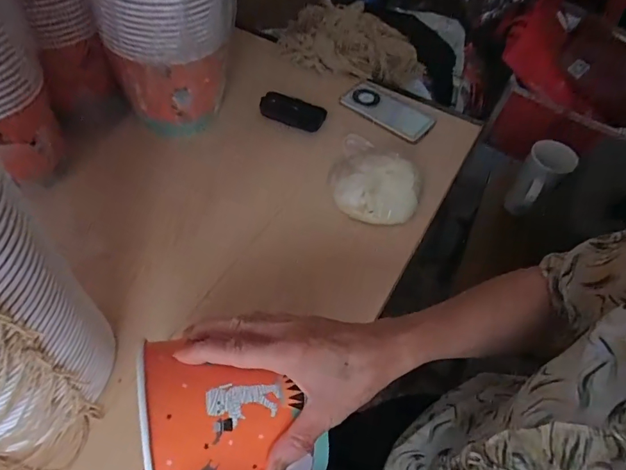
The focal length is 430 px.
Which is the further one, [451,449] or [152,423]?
[451,449]

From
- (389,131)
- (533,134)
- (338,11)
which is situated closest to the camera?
(389,131)

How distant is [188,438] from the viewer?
0.975 ft

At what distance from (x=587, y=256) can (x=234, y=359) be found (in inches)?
12.85

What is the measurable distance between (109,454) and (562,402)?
1.333 ft

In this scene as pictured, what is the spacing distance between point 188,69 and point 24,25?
0.182 m

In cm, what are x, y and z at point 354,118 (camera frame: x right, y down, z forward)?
(7.1, -19.9, 74.3)

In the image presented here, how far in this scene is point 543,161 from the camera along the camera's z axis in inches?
31.62

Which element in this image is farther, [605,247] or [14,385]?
[605,247]

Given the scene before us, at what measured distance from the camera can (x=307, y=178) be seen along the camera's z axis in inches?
28.98

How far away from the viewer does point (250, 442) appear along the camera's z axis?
31.3 cm

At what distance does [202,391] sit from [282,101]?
0.530m

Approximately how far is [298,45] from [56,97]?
423 mm

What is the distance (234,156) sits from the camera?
71.0cm

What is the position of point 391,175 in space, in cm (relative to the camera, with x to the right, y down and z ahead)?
(11.1, -8.4, 60.8)

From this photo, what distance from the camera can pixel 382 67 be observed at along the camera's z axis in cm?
84.2

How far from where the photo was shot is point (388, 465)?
17.04 inches

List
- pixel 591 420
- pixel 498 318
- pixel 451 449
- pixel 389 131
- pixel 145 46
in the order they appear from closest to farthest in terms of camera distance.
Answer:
pixel 591 420 → pixel 498 318 → pixel 451 449 → pixel 145 46 → pixel 389 131

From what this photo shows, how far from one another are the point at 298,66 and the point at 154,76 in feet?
0.995

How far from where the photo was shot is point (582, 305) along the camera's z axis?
365 millimetres

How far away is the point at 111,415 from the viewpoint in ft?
1.422

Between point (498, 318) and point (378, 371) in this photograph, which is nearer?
point (378, 371)

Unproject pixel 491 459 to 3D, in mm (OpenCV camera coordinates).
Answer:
(127, 160, 296)
